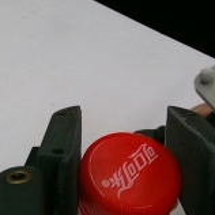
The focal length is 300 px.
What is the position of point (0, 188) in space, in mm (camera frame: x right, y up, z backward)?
(-25, -19, -66)

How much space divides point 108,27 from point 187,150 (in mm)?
407

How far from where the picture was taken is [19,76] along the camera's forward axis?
0.365m

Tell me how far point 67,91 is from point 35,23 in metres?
0.146

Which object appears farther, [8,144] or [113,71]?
[113,71]

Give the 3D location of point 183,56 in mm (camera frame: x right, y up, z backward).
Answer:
(114, 77, -455)

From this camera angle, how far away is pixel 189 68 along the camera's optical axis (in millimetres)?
437

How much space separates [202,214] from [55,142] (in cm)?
4.6

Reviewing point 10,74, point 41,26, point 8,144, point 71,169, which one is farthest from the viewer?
point 41,26

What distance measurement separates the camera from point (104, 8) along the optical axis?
0.510 meters

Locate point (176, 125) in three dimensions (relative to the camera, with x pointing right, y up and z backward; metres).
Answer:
(0.023, -0.006, -0.098)

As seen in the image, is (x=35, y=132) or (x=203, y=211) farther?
(x=35, y=132)

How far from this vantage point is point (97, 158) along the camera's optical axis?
9.0 cm

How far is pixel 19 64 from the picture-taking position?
1.246 ft

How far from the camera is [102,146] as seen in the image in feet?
0.308

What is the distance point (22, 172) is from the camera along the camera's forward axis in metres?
0.073

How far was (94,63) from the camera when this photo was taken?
1.337ft

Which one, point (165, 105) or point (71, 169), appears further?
point (165, 105)

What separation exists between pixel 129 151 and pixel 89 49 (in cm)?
34.9

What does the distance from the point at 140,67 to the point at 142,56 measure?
0.026 metres

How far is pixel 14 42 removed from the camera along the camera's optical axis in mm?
407

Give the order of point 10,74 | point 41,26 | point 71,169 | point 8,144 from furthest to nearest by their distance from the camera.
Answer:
1. point 41,26
2. point 10,74
3. point 8,144
4. point 71,169

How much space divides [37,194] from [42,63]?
13.37 inches
